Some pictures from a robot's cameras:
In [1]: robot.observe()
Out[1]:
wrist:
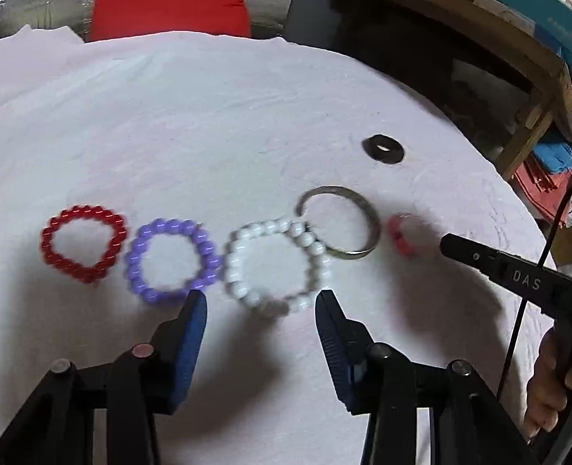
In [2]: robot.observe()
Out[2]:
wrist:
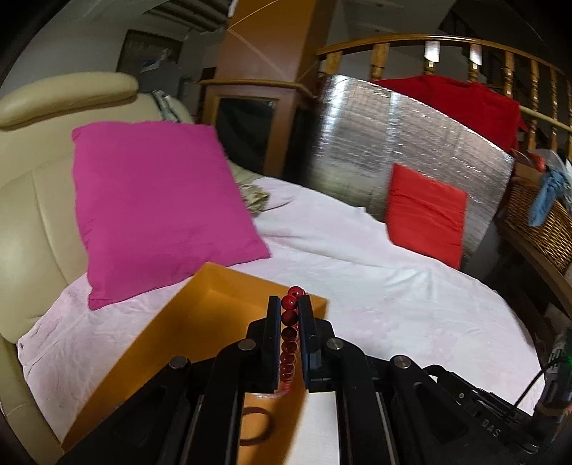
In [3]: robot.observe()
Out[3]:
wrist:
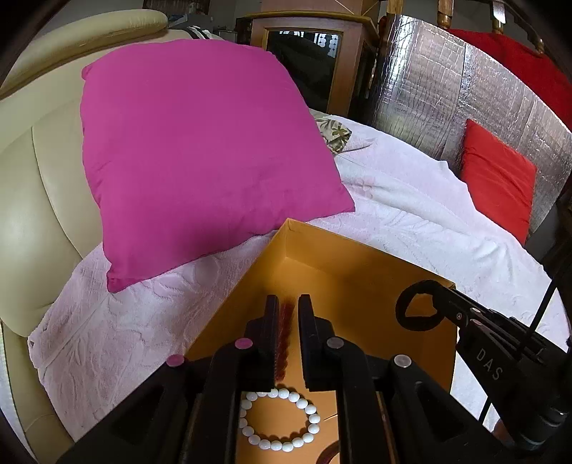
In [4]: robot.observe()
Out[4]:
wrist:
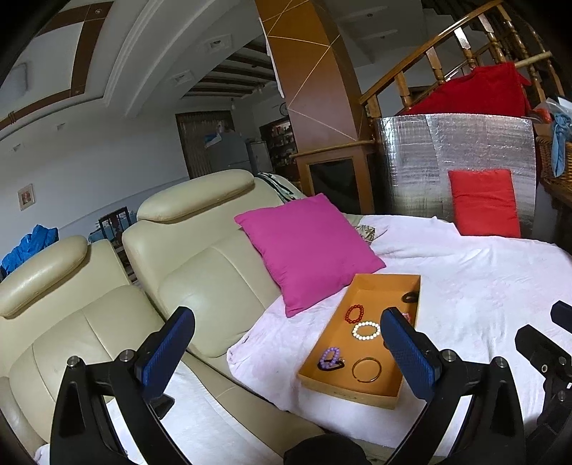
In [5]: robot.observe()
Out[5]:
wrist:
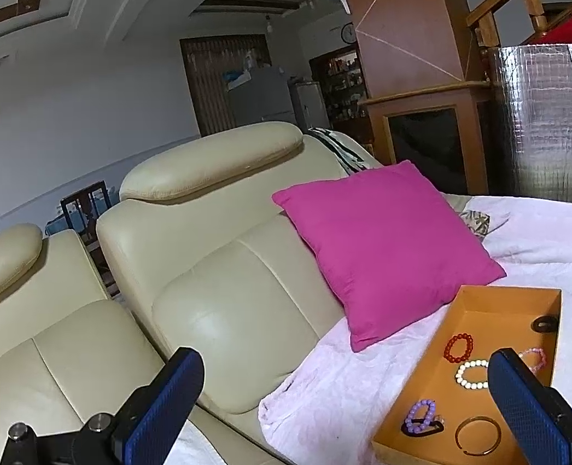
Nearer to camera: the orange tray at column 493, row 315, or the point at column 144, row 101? the orange tray at column 493, row 315
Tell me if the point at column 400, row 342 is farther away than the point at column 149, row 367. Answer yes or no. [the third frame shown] yes
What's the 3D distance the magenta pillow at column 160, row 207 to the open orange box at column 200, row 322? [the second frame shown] 198 mm
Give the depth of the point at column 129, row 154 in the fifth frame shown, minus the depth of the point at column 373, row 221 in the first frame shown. 3471 mm
